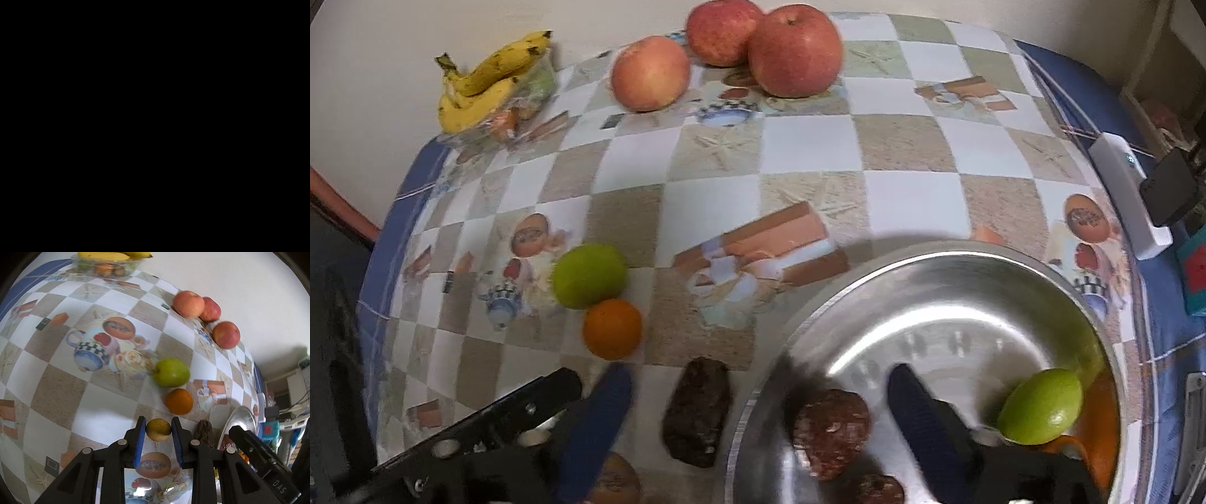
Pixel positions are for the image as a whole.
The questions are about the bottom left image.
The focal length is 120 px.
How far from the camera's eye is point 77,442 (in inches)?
4.00

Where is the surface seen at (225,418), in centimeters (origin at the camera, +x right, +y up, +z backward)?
(14.5, -6.3, -21.6)

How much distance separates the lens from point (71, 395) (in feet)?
0.367

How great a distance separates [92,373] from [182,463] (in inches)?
5.20

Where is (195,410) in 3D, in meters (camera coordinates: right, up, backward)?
(0.063, -0.037, -0.186)

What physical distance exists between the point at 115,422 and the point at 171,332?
172mm

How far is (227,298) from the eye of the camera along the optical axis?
0.257 metres

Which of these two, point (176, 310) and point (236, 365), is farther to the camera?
point (236, 365)

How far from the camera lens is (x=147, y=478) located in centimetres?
12.4

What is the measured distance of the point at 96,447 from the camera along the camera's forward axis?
4.35 inches

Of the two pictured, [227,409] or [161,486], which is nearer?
[161,486]

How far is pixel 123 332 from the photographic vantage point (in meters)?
0.157

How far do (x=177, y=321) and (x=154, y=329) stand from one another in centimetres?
7.0

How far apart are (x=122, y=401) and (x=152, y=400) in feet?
0.127

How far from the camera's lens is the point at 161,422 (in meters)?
0.113

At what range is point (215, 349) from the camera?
25.4 centimetres

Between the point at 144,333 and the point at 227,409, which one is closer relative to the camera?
the point at 144,333
